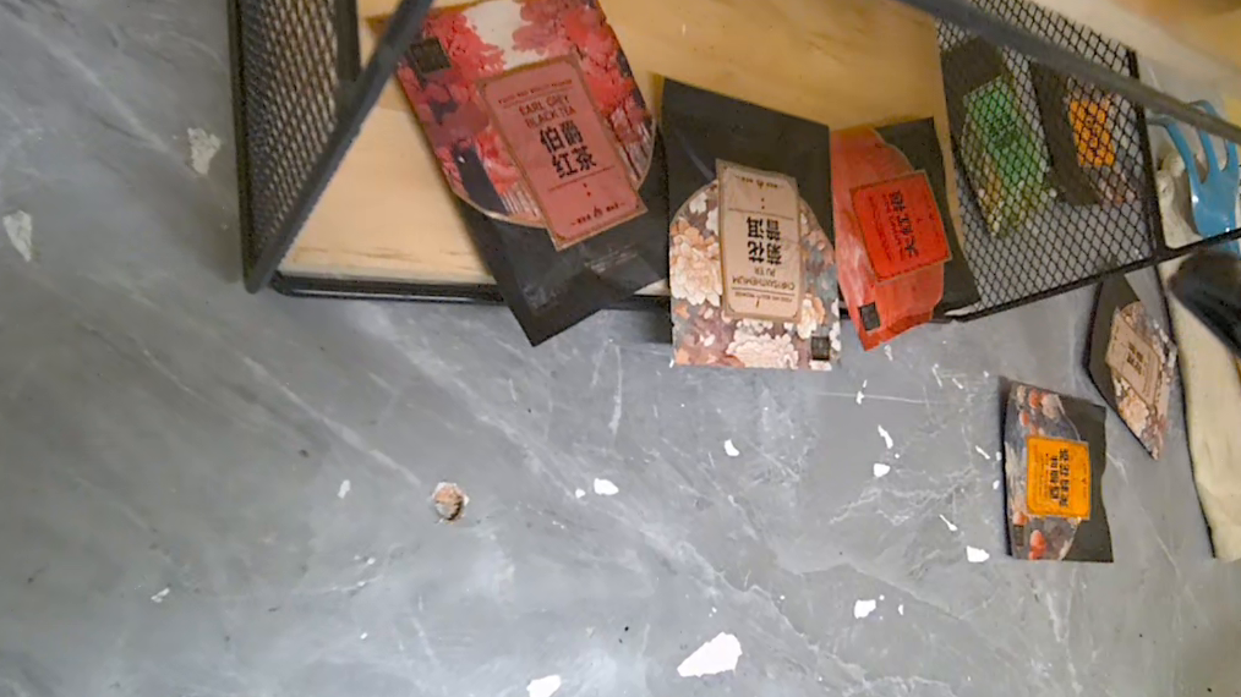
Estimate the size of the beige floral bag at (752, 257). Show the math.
Physical size ≈ 8.8 cm
Edge pixels: (745, 103), (758, 367)
Size in the image = √((758 − 745)² + (367 − 103)²) = 264 px
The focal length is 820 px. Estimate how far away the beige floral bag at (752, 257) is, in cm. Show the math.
Depth = focal length × physical size / size in the image = 820 × 8.8 / 264 = 27.3 cm
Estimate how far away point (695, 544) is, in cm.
28.0
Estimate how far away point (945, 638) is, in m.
0.352
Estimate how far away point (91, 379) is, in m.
0.186
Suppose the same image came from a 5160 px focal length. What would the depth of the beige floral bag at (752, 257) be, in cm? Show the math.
Depth = focal length × physical size / size in the image = 5160 × 8.8 / 264 = 172.0 cm
